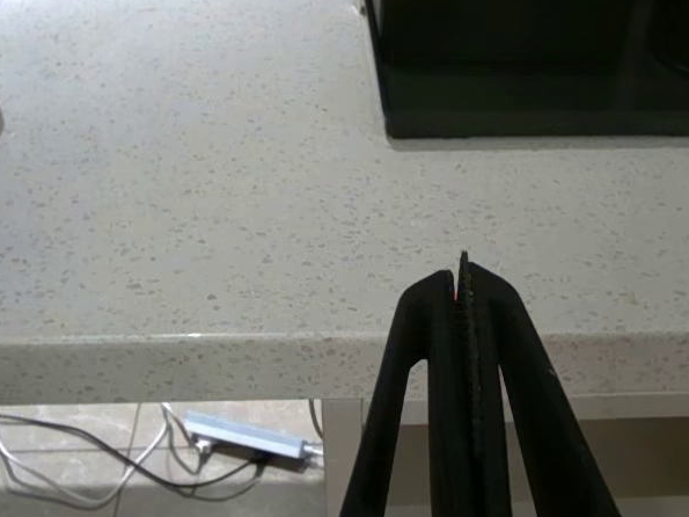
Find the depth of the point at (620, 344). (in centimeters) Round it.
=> 31 cm
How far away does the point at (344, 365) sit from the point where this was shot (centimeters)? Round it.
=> 31 cm
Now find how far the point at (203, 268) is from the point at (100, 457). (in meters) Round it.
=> 1.07 m
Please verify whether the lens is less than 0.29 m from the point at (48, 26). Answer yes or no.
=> no
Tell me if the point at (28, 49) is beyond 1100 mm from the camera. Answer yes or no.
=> no
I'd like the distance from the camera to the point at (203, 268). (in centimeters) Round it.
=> 33 cm
